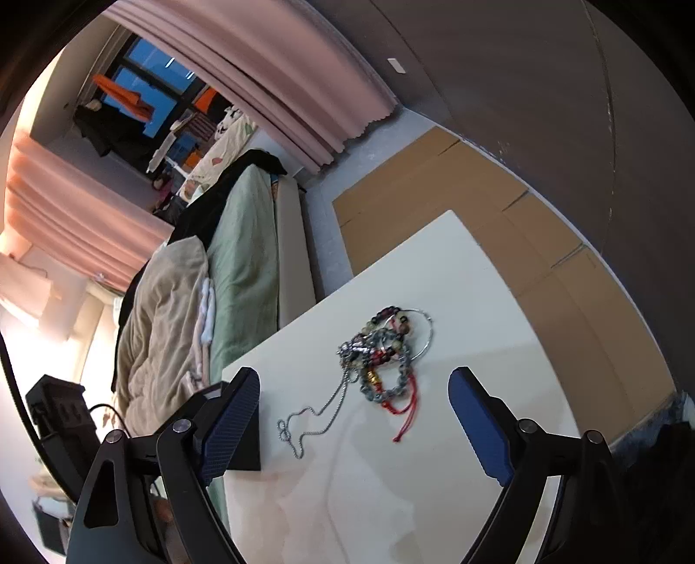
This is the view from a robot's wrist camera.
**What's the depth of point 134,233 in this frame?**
58.0 in.

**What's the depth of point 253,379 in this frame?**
4.1 in.

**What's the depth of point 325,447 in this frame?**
9.4 in.

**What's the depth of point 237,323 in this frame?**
21.9 in.

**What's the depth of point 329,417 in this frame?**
10.0 in.

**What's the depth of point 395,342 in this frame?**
8.9 in.

